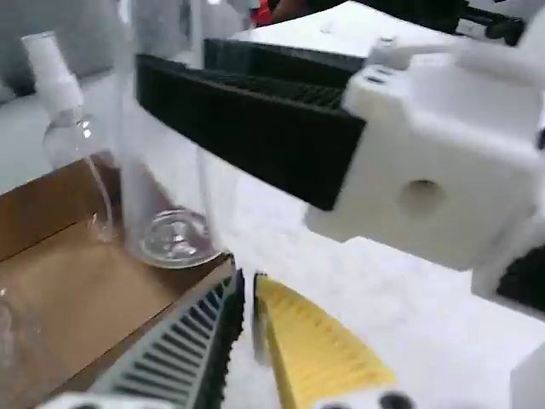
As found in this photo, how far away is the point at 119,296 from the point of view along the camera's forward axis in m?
0.244

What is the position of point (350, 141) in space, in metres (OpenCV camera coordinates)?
(0.019, -0.013, 0.083)

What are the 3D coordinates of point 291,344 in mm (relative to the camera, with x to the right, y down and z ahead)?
(7, 34, 93)

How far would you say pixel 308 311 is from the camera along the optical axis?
103 millimetres

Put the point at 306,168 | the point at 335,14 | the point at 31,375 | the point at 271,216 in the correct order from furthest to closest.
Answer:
the point at 335,14 > the point at 271,216 > the point at 31,375 > the point at 306,168

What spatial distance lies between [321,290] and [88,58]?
342mm

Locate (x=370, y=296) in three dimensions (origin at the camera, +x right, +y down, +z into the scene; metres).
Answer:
(0.071, 0.062, 0.255)

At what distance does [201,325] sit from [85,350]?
16.0 centimetres

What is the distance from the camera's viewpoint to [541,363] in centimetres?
22.1

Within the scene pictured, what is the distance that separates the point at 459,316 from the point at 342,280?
76mm

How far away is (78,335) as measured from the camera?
0.227 metres

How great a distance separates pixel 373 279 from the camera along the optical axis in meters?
0.264

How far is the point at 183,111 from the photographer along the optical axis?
0.094 metres

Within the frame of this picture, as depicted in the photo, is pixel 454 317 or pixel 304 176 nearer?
pixel 304 176

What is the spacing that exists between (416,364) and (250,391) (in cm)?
9.9

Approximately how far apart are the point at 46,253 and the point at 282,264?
15.9 centimetres

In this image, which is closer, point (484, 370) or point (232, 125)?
point (232, 125)

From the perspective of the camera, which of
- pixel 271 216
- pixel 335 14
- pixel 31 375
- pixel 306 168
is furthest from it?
pixel 335 14

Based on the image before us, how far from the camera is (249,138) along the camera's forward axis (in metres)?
0.090

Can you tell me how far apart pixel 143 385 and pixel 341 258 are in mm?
210

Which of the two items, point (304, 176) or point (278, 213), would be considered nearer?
point (304, 176)

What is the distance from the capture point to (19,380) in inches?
8.22

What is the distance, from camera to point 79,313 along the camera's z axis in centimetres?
23.6
